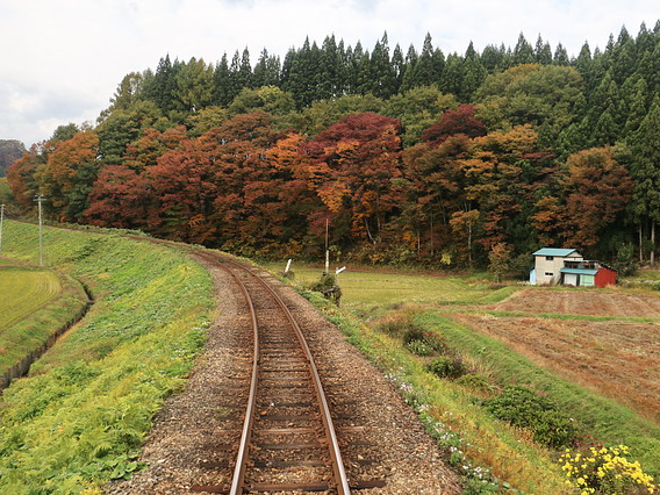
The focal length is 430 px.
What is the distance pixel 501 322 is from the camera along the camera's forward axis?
72.2 ft

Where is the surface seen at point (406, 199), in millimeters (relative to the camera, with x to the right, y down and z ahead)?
(8097, -5119, 45046)

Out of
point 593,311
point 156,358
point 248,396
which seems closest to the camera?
point 248,396

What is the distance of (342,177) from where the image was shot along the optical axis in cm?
4587

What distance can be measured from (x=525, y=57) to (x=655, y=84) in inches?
1105

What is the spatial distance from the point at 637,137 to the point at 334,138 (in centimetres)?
2943

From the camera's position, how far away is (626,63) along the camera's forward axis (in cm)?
4843

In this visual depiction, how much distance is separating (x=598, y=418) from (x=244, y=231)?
45515 mm

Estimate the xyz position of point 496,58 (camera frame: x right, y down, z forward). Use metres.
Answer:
(29.57, -33.46, 74.28)

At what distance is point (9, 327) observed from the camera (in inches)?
795

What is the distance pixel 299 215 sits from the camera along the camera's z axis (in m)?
52.0

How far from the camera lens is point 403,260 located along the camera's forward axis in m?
45.0

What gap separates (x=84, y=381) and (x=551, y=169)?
39487mm

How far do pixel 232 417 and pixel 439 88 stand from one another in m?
58.3

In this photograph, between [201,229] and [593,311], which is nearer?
[593,311]

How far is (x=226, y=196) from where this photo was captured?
5283 centimetres

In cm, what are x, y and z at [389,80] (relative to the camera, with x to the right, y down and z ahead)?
(943, -2615, 6656)

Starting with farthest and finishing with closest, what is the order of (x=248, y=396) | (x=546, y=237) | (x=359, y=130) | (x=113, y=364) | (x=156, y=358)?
(x=359, y=130) > (x=546, y=237) > (x=113, y=364) > (x=156, y=358) > (x=248, y=396)

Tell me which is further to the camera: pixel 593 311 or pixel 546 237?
pixel 546 237

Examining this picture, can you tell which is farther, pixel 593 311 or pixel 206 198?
pixel 206 198

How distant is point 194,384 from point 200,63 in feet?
272

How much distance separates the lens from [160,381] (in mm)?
9276

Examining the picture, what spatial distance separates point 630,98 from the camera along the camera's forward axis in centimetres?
4075
